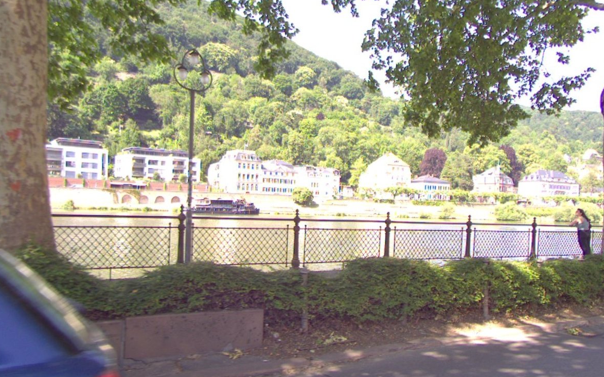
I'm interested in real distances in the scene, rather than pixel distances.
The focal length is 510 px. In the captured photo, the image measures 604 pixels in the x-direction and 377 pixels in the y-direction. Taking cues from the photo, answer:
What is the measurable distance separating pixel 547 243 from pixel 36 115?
14663 millimetres

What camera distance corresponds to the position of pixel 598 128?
11521mm

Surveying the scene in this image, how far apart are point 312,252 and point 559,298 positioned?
4.66 m

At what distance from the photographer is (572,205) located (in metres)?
15.8

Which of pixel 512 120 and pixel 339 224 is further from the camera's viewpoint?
pixel 512 120

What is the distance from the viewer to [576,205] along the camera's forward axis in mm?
15802

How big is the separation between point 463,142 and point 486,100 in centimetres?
150

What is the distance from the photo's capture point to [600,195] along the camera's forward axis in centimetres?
1146

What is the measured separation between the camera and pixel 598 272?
927 cm

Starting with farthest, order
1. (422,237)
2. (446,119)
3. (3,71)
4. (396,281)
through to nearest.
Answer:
(446,119) → (422,237) → (396,281) → (3,71)

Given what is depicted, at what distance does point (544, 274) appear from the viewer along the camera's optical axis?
8.23 metres

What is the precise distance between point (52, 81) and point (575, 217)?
579 inches

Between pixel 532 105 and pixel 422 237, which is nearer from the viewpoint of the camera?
pixel 422 237

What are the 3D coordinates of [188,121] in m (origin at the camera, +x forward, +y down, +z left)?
(8.94, -1.12, 2.00)

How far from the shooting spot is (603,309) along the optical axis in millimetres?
8627

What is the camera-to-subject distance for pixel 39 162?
5.11m

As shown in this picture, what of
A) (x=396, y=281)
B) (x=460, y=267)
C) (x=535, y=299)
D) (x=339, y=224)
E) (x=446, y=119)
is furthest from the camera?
(x=446, y=119)

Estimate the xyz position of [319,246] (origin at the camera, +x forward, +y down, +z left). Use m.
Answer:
(10.79, 1.19, -0.37)

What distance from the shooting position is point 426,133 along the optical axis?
1329 centimetres

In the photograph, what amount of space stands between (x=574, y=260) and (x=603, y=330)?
5.51 ft

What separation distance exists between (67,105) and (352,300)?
666 cm

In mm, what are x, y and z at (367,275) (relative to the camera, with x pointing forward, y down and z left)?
(6389, 1063, -822)

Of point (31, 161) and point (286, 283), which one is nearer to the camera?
point (31, 161)
